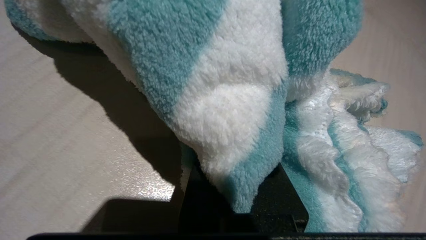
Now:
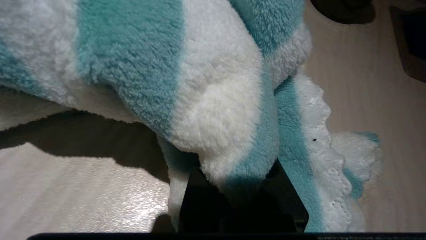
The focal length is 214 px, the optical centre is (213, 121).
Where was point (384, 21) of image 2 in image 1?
out of view
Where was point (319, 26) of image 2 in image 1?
out of view
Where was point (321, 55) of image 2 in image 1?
out of view
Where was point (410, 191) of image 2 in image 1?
out of view
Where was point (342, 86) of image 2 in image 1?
out of view
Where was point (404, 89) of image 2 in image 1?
out of view
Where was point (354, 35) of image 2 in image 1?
out of view
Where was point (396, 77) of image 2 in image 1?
out of view
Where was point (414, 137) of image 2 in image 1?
out of view
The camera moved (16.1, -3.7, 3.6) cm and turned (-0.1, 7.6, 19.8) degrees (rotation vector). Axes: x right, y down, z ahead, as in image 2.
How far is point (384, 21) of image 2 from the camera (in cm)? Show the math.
In image 1: out of view, so can't triangulate
Depth by eye ~ 27.3 cm
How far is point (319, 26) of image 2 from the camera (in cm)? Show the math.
In image 1: out of view, so can't triangulate
Depth by eye ~ 23.7 cm
